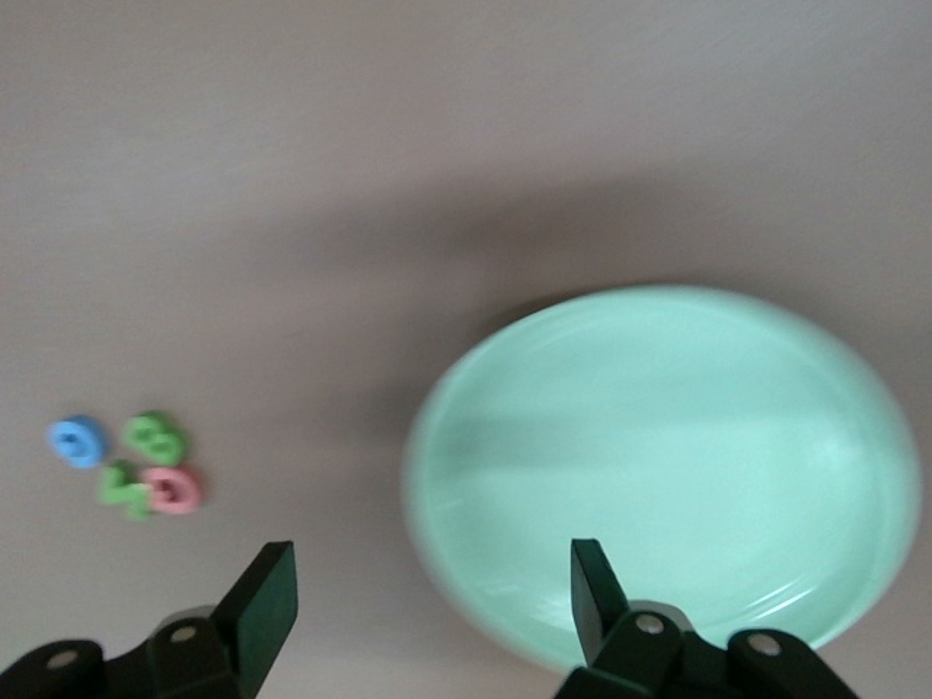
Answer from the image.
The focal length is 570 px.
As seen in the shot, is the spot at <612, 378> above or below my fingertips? above
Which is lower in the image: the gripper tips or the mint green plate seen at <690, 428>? the gripper tips
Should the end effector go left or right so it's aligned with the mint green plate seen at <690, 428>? right
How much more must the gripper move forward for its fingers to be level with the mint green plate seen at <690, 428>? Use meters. 0.079
